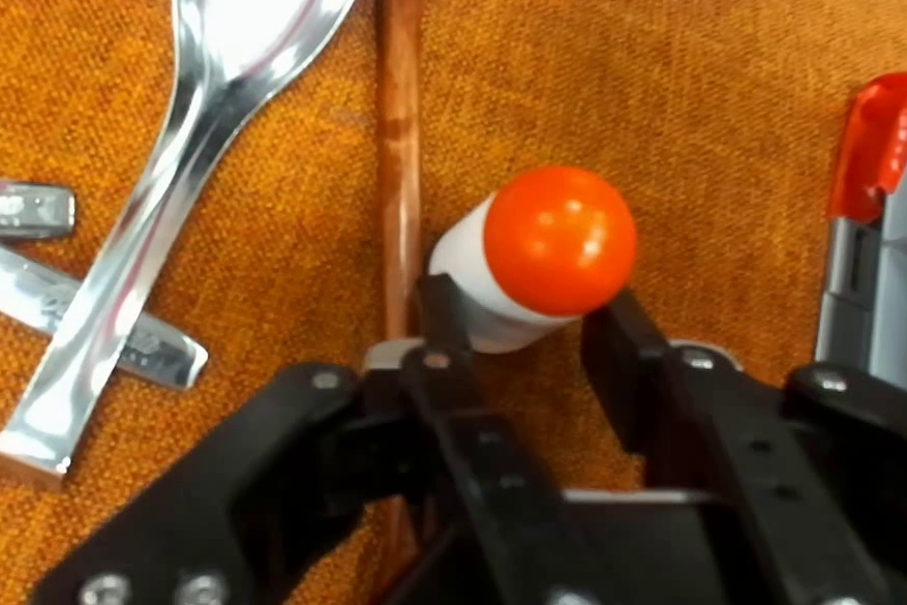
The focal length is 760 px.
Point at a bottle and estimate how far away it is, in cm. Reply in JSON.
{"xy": [539, 251], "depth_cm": 13.8}
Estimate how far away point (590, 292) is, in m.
0.140
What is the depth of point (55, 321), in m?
0.164
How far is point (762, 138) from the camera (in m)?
0.229
